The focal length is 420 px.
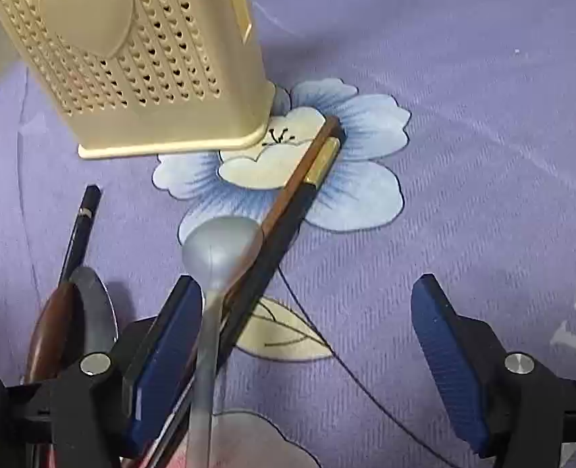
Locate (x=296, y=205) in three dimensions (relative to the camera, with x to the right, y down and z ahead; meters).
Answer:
(0.004, -0.013, 0.191)

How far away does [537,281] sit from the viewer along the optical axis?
0.141 meters

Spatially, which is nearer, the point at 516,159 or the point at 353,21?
the point at 516,159

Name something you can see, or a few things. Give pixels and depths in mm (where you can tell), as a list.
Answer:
- purple flowered cloth (542, 116): 192 mm
- translucent spoon (211, 312)
- metal spoon (96, 305): 165 mm

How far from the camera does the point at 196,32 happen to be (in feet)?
0.571

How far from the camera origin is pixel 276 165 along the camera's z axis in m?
0.216

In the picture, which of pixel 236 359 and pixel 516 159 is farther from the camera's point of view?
pixel 516 159

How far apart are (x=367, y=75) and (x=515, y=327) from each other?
181 mm

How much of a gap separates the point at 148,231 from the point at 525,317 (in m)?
0.177

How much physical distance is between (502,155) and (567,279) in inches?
2.94

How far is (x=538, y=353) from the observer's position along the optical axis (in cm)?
12.4

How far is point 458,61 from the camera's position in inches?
9.33

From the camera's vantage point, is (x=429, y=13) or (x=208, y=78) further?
(x=429, y=13)

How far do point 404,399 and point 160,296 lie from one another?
0.367ft

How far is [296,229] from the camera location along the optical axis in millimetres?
188

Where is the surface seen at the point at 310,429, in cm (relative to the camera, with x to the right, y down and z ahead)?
(0.7, 6.9, 13.5)

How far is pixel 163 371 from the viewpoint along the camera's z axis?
89mm

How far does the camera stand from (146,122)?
225 mm
